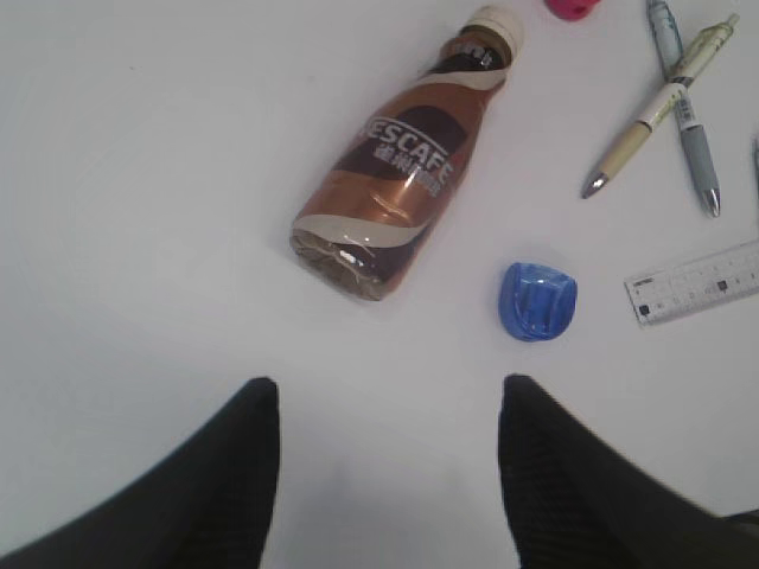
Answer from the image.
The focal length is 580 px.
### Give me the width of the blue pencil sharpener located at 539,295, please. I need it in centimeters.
3.8

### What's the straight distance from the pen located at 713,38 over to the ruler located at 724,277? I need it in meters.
0.141

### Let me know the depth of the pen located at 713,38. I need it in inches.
13.7

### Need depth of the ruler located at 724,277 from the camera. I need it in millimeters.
346

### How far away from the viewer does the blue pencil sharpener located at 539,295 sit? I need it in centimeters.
30.2

